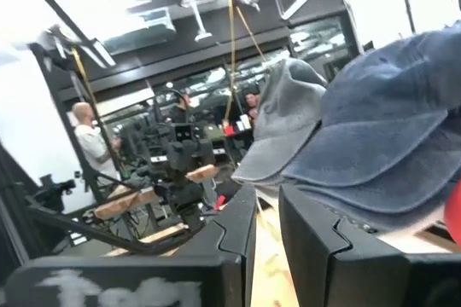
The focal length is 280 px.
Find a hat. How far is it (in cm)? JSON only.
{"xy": [288, 107], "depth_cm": 42.7}
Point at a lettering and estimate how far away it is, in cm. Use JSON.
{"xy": [157, 293], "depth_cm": 3.6}
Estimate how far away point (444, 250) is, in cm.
41.3
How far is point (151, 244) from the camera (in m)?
0.753
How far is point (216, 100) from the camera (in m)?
4.499
